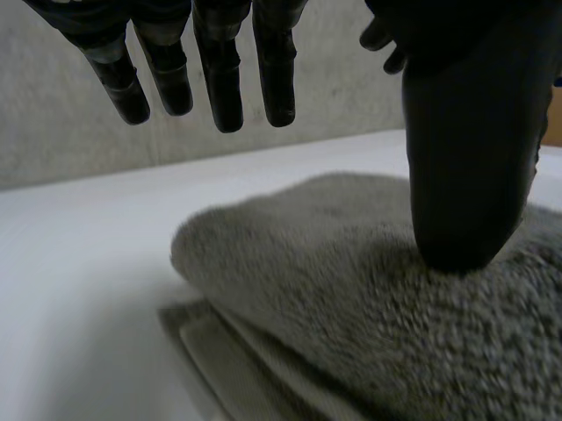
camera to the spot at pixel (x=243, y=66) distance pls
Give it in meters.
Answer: 0.649 m
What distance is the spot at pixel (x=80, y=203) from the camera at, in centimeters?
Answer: 42.9 cm
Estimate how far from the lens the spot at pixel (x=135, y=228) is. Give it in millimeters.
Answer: 342 mm
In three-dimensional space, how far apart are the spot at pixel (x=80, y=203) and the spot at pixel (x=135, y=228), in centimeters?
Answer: 14.1 cm
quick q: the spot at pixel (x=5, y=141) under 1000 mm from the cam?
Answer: Yes
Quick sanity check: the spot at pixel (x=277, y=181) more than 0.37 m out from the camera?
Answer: Yes
